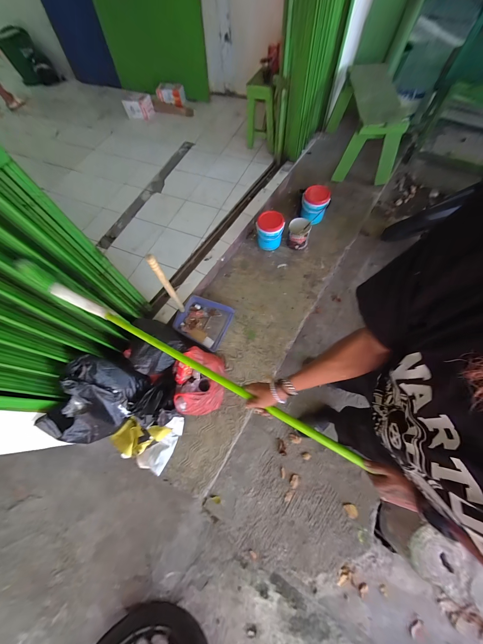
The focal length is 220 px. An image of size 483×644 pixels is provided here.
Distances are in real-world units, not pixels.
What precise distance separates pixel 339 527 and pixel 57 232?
172.1 centimetres

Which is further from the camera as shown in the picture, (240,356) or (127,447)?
(240,356)

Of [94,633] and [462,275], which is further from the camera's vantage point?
[94,633]

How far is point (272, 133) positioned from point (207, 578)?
2.901m

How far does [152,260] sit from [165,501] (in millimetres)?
1140

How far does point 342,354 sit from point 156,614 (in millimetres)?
1361

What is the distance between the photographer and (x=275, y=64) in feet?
5.192

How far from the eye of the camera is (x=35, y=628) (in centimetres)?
92.0

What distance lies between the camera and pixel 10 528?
102.2 cm

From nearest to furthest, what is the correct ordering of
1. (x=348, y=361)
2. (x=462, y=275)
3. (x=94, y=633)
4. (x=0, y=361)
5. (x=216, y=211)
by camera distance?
(x=462, y=275)
(x=348, y=361)
(x=0, y=361)
(x=94, y=633)
(x=216, y=211)

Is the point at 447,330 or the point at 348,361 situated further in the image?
the point at 348,361

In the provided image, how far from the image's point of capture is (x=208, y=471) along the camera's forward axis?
1124 millimetres

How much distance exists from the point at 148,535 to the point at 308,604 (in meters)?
0.776

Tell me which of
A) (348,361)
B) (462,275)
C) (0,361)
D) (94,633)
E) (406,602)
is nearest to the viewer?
(462,275)

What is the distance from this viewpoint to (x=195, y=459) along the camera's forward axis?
3.739 feet

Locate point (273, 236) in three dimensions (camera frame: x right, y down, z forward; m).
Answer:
(0.218, -0.583, 1.527)

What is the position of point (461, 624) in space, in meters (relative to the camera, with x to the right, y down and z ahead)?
(0.955, 1.314, 0.968)

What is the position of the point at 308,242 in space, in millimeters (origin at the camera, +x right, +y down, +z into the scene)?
(478, -564, 1590)

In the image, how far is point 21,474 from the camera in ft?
3.656

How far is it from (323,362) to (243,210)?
5.149 feet

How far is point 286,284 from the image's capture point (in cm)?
152.4

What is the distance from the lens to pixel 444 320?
0.700 feet

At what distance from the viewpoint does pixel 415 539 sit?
94.9 cm
